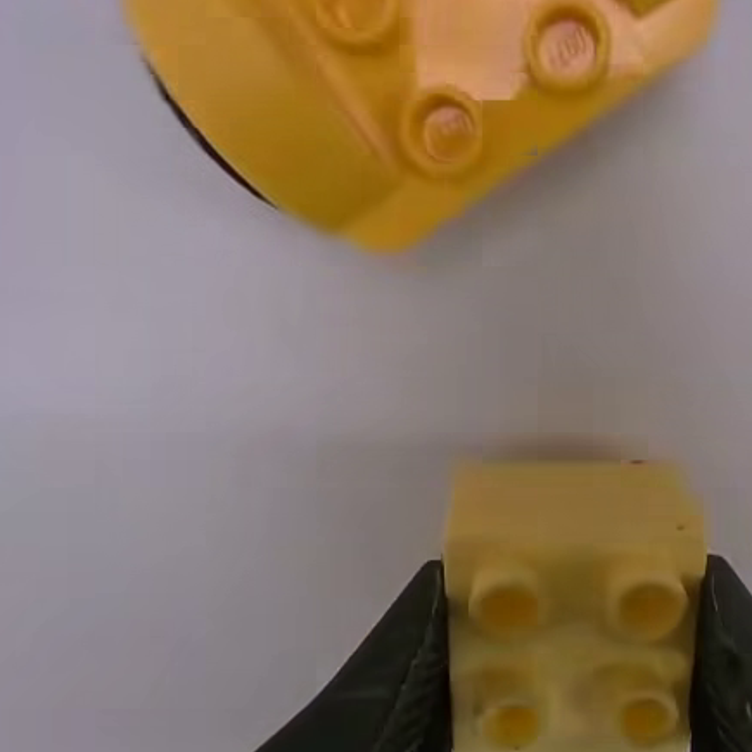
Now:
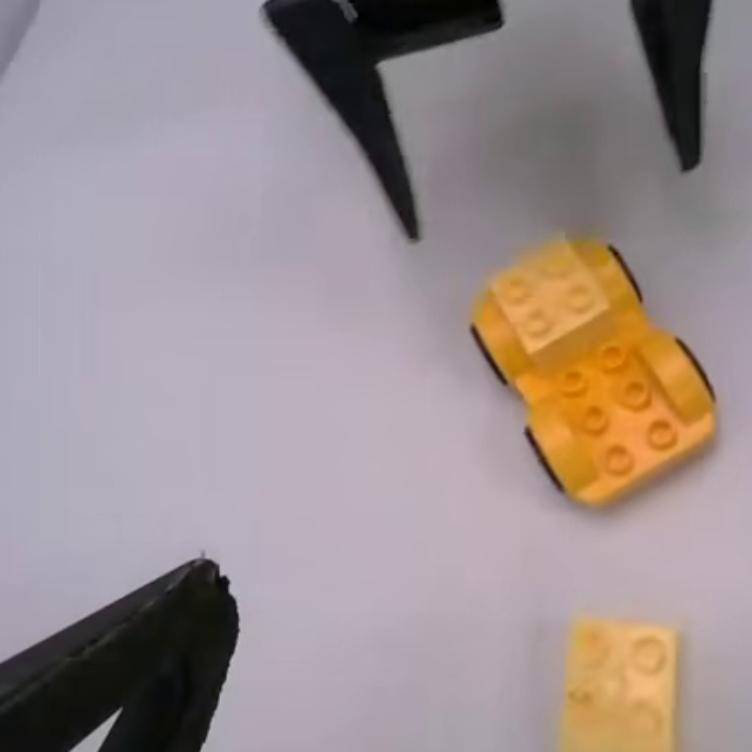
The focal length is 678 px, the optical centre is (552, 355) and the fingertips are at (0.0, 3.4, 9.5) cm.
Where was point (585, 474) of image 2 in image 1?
[350, 187]
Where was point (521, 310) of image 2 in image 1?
out of view
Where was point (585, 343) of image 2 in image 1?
out of view
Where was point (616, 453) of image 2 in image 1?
[441, 114]
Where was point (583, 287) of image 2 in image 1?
out of view
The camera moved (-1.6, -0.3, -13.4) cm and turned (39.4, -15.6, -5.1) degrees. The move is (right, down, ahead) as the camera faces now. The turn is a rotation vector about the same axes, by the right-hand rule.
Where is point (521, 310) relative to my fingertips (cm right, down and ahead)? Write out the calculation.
Same point in image 1: out of view, so can't triangulate
Depth by eye ≈ 23.1 cm
Right of the camera = (x − centre x) × depth ÷ focal length = (521 − 552) × 23.1 ÷ 678 = -1.1 cm
Down from the camera = (y − centre y) × depth ÷ focal length = (310 − 355) × 23.1 ÷ 678 = -1.5 cm
Offset = (right, down, depth) − fingertips = (-1.1, -1.5, 23.1) − (0.0, 3.4, 9.5) = (-1.1, -4.9, 13.6) cm
Between the fingers? no
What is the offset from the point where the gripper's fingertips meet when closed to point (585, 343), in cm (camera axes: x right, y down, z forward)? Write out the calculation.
Same point in image 1: out of view, so can't triangulate
Depth by eye ≈ 23.0 cm
Right of the camera = (x − centre x) × depth ÷ focal length = (585 − 552) × 23.0 ÷ 678 = 1.1 cm
Down from the camera = (y − centre y) × depth ÷ focal length = (343 − 355) × 23.0 ÷ 678 = -0.4 cm
Offset = (right, down, depth) − fingertips = (1.1, -0.4, 23.0) − (0.0, 3.4, 9.5) = (1.1, -3.8, 13.5) cm
Between the fingers? no
